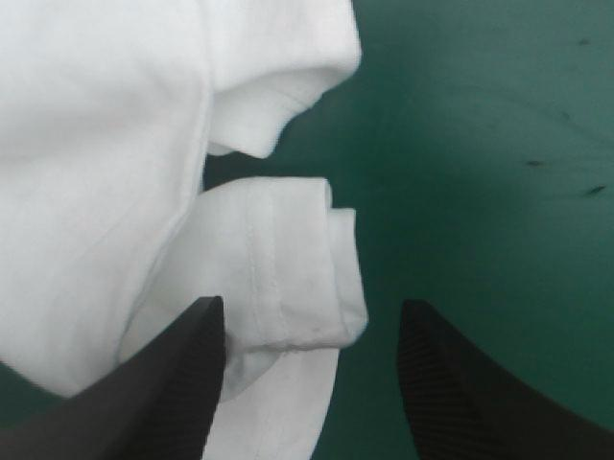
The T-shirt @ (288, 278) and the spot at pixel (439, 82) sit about 6.9 cm from each other.
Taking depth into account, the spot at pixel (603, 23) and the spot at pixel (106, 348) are 15.0 cm apart.
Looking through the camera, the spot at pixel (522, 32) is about 12.6 cm away.
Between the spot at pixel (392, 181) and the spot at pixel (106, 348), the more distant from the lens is the spot at pixel (392, 181).
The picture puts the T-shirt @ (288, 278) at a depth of 13.1 cm.
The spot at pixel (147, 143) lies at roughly 12.2 cm from the camera.
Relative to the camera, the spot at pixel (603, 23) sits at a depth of 12.3 cm.
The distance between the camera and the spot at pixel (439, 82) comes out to 13.2 cm.
